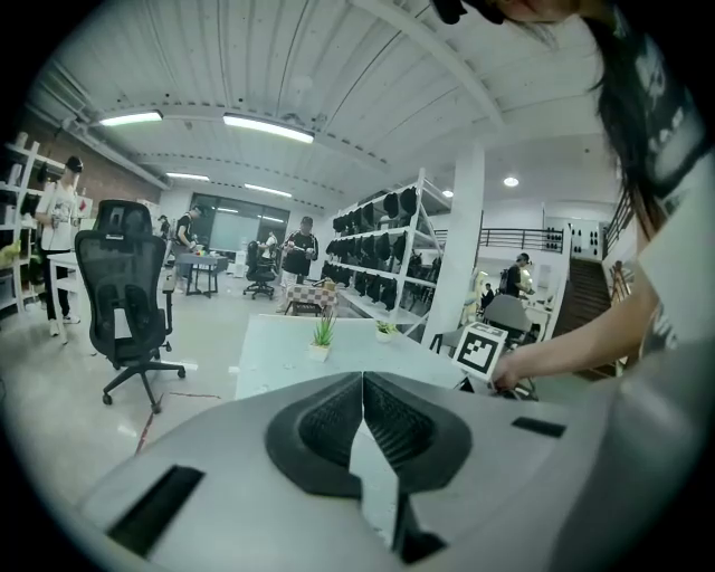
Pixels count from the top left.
depth reading for pixel (x=263, y=231) ... 4.27 m.
pixel (x=352, y=349) distance from lens ... 0.53 m.
depth to pixel (x=370, y=274) ... 1.80 m.
larger camera distance pixel (x=408, y=201) or pixel (x=303, y=205) ... Pixel (x=303, y=205).
deeper object, pixel (x=418, y=164) vs pixel (x=302, y=153) ... Pixel (x=302, y=153).
direct distance pixel (x=408, y=201)–pixel (x=302, y=153) ... 2.65 m.
est. distance pixel (x=303, y=205) to pixel (x=352, y=349) ... 5.05 m.
